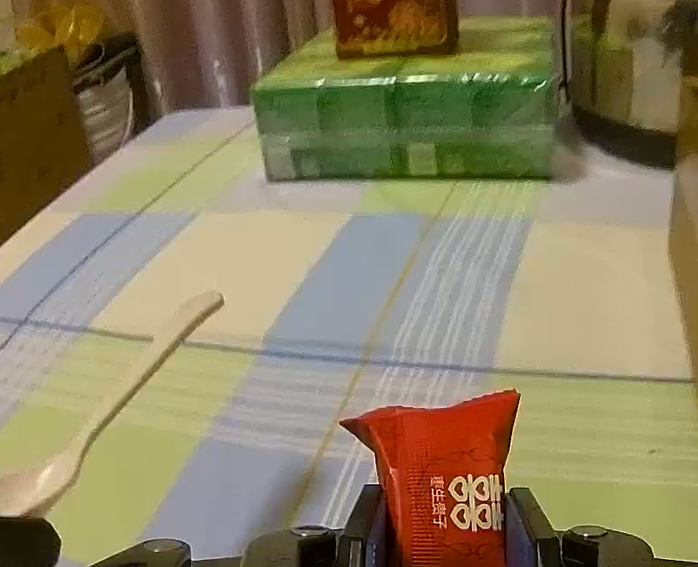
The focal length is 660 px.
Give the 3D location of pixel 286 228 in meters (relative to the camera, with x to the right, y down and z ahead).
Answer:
(-0.051, -0.045, 0.548)

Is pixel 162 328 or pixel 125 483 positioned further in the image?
pixel 162 328

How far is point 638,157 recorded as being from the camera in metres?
0.562

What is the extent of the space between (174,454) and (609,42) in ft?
1.644

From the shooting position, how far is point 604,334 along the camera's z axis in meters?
0.378

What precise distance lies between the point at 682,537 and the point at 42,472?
0.846ft

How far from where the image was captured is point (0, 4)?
5.839 feet

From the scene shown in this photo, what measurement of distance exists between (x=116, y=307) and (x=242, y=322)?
11.6cm

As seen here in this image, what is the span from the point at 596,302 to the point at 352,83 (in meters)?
0.283

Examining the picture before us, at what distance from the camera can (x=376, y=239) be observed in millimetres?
512

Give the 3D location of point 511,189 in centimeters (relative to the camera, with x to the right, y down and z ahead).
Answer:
(13.6, -8.1, 55.2)

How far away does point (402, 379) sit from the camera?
0.374m

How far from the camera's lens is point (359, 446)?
335 millimetres

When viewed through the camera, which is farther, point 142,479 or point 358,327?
point 358,327

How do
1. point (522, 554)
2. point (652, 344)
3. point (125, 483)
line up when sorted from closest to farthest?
point (522, 554) < point (125, 483) < point (652, 344)

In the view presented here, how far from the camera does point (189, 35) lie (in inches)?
65.92

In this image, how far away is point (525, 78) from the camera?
513mm

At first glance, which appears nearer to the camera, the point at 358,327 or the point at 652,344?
the point at 652,344

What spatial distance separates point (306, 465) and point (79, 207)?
0.460 metres

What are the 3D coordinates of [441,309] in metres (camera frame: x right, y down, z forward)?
(0.058, 0.016, 0.425)

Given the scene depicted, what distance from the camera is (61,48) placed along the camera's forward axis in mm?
1396

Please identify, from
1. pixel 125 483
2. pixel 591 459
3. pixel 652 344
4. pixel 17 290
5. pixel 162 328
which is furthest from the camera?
pixel 17 290

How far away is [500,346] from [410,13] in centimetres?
33.4
